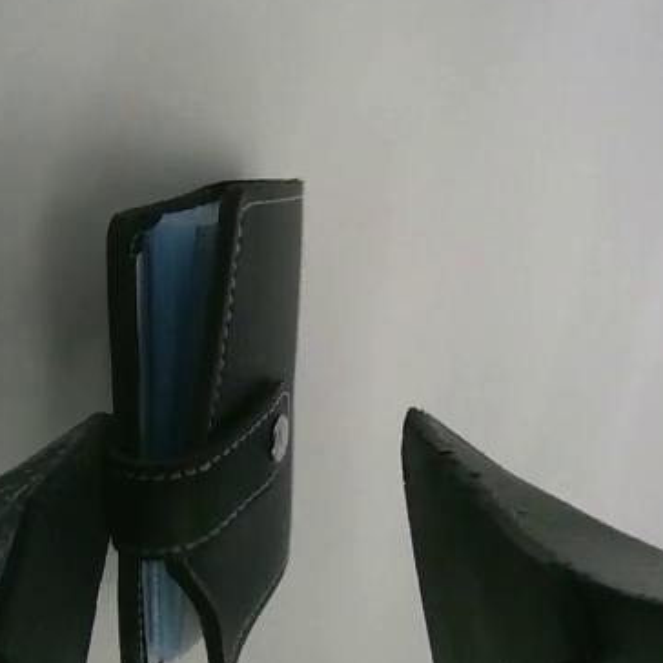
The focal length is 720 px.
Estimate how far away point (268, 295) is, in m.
0.158
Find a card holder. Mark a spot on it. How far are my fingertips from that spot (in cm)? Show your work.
Where the fingertips would meet: at (262, 427), depth ≈ 14.9 cm
Card holder: at (204, 261), depth ≈ 13.7 cm
Ahead = object depth - fingertip depth = 13.7 - 14.9 = -1.2 cm
Right of the fingertips ≈ -1.1 cm
Down from the fingertips ≈ -3.3 cm
Distance = √(ahead² + right² + down²) = √((-1.2)² + (-1.1)² + (-3.3)²) = 3.7 cm
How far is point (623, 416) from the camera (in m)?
0.386
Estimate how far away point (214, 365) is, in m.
0.138
